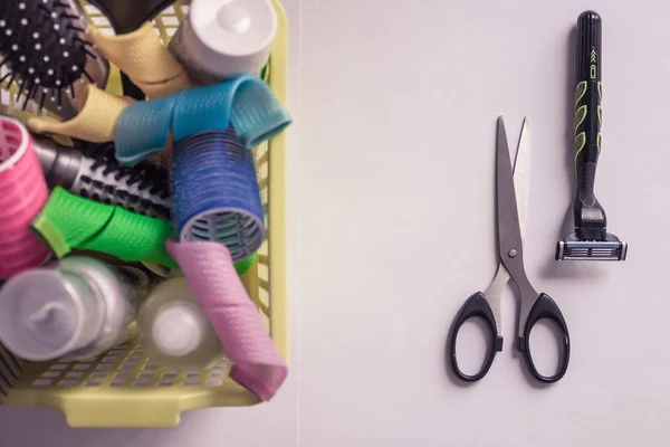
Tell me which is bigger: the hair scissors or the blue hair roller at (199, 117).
the hair scissors

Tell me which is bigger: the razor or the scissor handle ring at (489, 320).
the razor

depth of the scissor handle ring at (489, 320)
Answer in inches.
about 22.1 in

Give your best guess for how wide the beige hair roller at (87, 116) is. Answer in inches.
about 1.0 in

